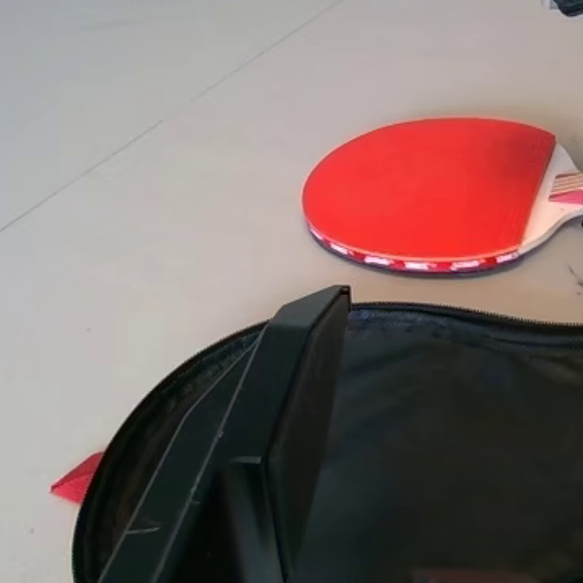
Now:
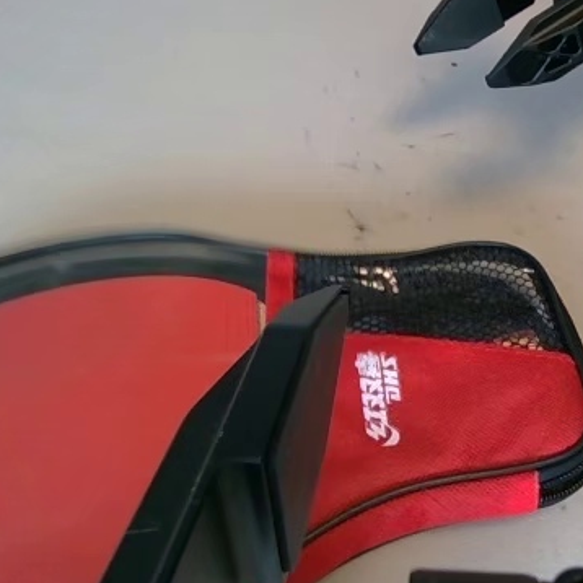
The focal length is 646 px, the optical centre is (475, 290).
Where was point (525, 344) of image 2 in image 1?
out of view
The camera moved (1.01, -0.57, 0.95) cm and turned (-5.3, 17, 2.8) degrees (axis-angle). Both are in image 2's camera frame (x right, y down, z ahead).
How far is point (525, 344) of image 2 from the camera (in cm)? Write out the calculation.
In image 1: out of view, so can't triangulate
Depth ≈ 27.0 cm
